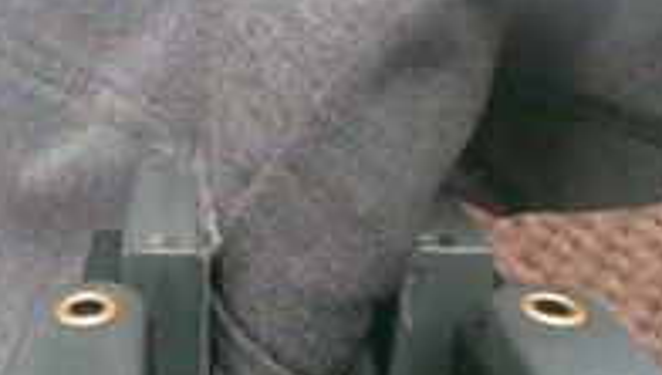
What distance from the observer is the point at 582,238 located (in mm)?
353

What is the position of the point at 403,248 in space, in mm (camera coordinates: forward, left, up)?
(80, -7, -6)

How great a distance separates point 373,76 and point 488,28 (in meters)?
0.013

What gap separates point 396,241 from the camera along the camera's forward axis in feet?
0.260

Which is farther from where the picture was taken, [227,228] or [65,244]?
[65,244]

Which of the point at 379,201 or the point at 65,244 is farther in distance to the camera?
the point at 65,244

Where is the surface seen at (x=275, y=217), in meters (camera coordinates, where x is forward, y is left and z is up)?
(0.081, 0.006, -0.003)

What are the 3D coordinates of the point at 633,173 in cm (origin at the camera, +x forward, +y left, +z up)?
(9.9, -3.7, 0.2)

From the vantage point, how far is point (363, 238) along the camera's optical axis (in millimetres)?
79

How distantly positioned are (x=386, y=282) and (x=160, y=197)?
0.026 meters

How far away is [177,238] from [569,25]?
0.047 meters

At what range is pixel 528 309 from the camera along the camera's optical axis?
0.076 m

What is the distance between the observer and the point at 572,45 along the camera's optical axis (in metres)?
0.084

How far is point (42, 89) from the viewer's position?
115 mm

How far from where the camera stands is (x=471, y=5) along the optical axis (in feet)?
0.251

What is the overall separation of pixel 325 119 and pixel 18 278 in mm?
72

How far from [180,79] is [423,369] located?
0.158 feet

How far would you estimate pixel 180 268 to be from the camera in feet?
0.240

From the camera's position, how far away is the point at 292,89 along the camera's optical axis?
0.082 metres

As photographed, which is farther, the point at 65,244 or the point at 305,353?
the point at 65,244

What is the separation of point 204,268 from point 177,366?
0.44 inches
